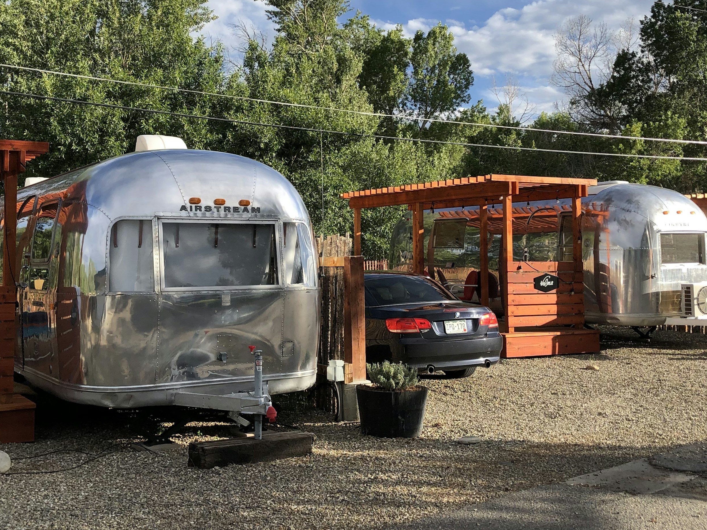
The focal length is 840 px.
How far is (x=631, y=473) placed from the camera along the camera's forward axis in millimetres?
6875

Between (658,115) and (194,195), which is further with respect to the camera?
(658,115)

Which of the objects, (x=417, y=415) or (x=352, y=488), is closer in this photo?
(x=352, y=488)

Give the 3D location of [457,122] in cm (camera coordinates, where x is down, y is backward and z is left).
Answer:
(-762, -4497, -552)

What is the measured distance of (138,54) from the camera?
97.1 feet

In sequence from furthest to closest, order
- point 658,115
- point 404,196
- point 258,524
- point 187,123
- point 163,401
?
point 658,115 > point 187,123 > point 404,196 > point 163,401 > point 258,524

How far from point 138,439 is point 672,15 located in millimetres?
39899

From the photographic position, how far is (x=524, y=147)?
43377 millimetres

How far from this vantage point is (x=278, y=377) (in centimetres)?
791

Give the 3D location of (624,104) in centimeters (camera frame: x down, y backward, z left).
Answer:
(-829, -4362, -1394)

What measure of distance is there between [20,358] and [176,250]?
3045 mm

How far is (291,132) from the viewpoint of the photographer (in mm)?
27260

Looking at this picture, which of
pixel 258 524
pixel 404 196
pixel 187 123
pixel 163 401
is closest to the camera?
pixel 258 524

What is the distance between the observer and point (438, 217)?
19.6 m

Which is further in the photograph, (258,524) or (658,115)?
(658,115)

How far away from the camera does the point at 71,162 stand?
78.6ft

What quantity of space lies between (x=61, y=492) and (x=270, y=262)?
2817 millimetres

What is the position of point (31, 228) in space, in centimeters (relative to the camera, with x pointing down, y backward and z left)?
(-40, -924, 358)

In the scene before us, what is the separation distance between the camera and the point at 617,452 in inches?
298

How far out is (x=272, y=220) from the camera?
8.00 meters

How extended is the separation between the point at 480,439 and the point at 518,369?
4918 mm

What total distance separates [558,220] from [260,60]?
1800 centimetres

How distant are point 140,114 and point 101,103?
4.50 ft
